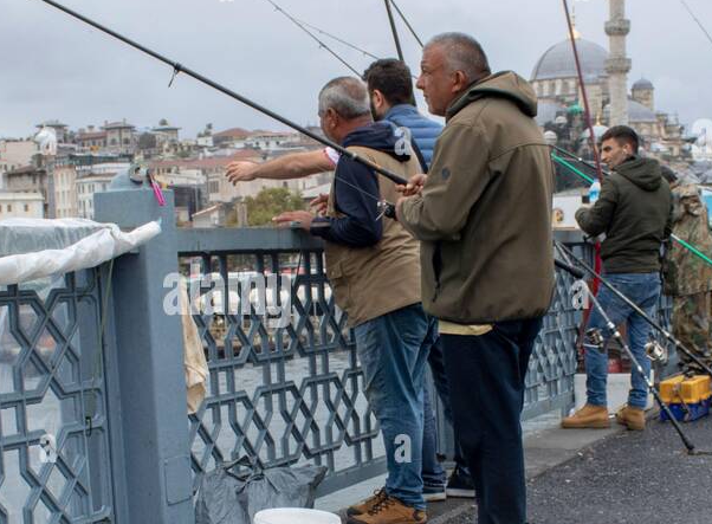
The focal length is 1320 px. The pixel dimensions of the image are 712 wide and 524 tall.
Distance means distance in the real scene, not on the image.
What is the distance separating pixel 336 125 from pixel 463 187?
4.68 feet

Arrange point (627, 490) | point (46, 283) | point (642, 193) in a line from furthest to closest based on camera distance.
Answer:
1. point (642, 193)
2. point (627, 490)
3. point (46, 283)

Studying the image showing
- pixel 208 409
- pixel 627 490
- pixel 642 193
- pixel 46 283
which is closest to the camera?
pixel 46 283

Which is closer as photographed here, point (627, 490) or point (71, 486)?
point (71, 486)

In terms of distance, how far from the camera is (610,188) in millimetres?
9668

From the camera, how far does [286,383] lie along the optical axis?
6387 millimetres

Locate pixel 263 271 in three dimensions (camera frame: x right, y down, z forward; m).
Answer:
(-0.44, 0.04, 6.27)

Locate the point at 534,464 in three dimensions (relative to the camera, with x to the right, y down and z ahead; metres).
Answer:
(1.09, 1.24, 8.18)

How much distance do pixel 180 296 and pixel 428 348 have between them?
147cm

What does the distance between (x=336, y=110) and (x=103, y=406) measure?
6.35 feet

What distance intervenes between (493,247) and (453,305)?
0.91 feet

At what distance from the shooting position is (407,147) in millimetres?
6100

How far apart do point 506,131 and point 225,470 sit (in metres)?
1.90

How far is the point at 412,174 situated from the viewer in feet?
20.4

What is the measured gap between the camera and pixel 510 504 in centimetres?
531

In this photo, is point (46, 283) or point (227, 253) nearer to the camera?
point (46, 283)

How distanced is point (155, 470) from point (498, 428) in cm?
137

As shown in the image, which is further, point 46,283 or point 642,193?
point 642,193

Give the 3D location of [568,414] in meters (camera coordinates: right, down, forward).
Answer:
(1.65, 1.19, 10.44)

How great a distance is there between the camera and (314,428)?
6.62 meters

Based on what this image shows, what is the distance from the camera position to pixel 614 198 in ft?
31.8

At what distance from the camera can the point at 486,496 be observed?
532cm

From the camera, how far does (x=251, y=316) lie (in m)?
6.16
